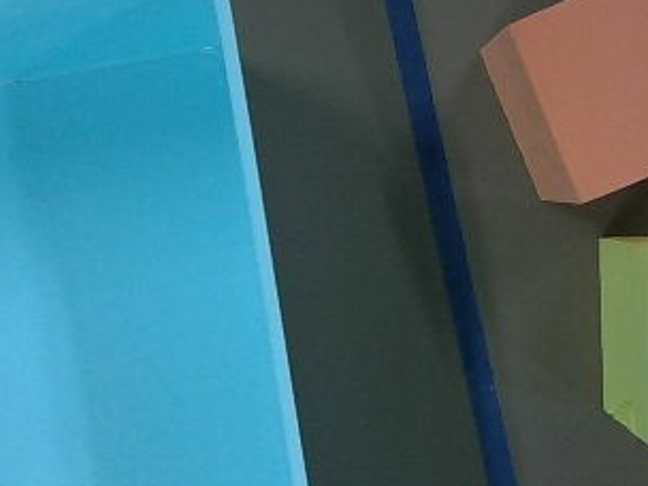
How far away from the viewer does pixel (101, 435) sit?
About 0.367 meters.
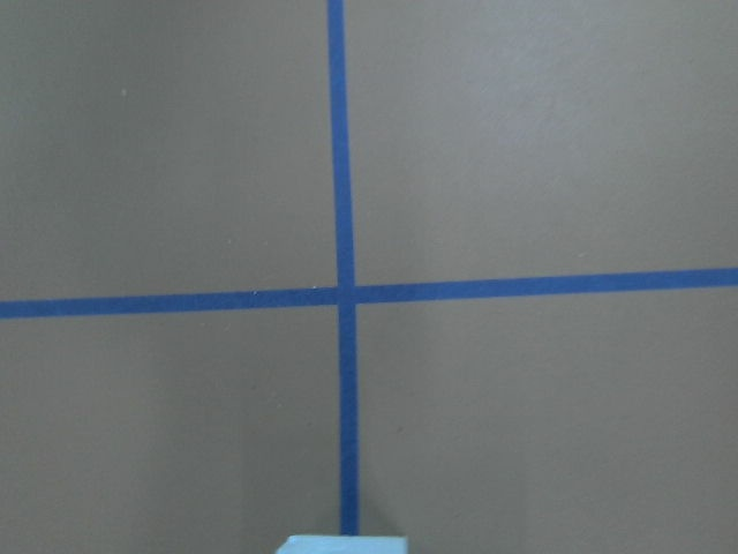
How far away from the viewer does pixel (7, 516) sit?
About 0.285 meters.
